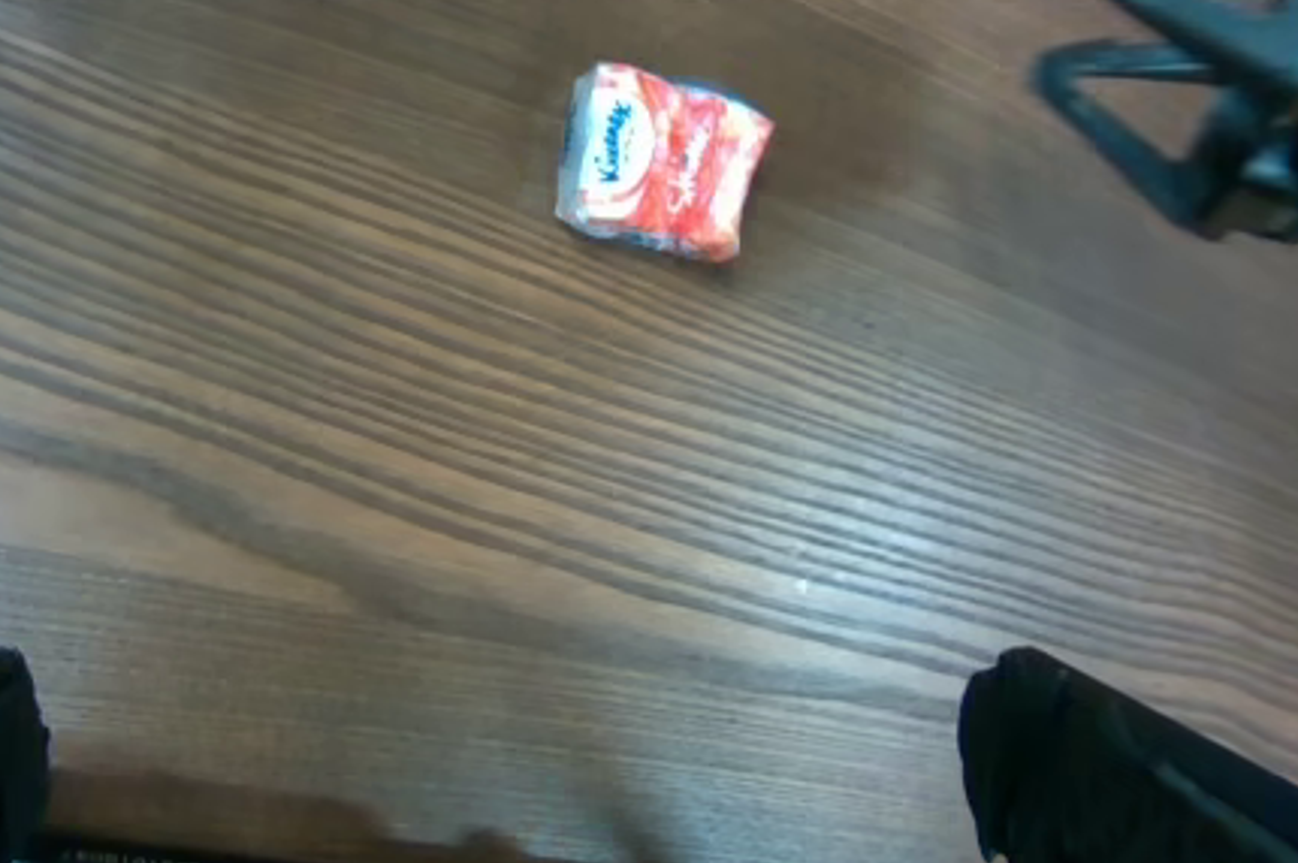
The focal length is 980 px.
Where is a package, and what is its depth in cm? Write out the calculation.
Position in the image: (668, 140)
Edges: (565, 138), (748, 189)
Apparent size = sqrt((748 - 565)^2 + (189 - 138)^2) = 190 px
Actual size: about 6.7 cm
Distance from the camera = focal length * actual size / apparent size = 980 * 6.7 / 190 = 34.6 cm
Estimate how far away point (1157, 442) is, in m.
0.447
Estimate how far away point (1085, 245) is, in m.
0.434
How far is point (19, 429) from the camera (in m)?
0.299
